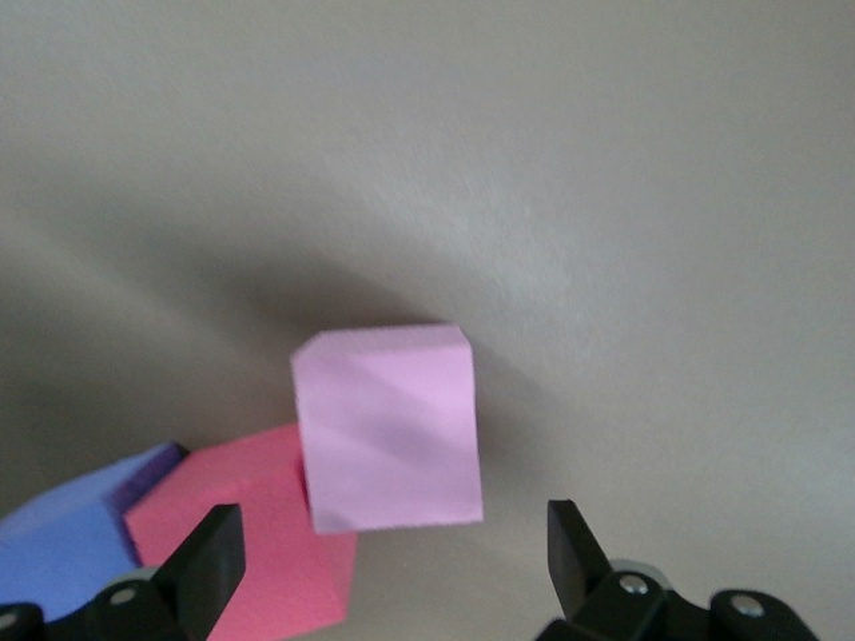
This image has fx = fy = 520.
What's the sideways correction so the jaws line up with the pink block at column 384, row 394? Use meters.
Left 0.004 m.
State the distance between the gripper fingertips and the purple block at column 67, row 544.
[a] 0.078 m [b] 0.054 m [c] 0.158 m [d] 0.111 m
d
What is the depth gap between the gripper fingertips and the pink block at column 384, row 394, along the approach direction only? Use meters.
0.010 m.
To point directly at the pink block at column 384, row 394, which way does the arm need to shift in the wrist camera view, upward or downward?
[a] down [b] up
b
